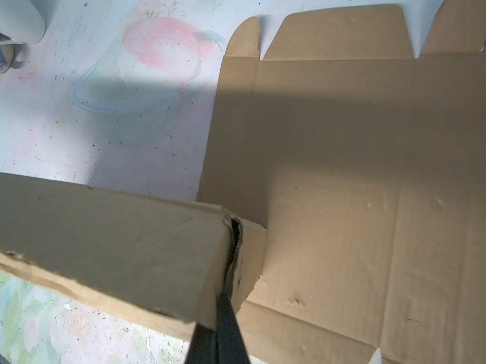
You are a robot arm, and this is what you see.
side-to-side offset of the cardboard @ (365,150) from fingertips
[A] left by 0.159 metres [B] right by 0.159 metres
B
Range to the cardboard @ (365,150)?
[A] 0.784 metres [B] 0.125 metres [C] 0.230 metres [D] 0.425 metres
C
